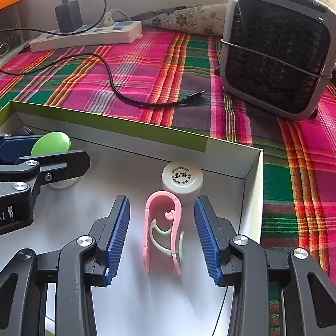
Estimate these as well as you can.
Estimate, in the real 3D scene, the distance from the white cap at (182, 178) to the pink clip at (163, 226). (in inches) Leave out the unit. 1.3
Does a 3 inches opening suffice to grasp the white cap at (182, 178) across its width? yep
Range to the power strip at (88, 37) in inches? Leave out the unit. 13.2
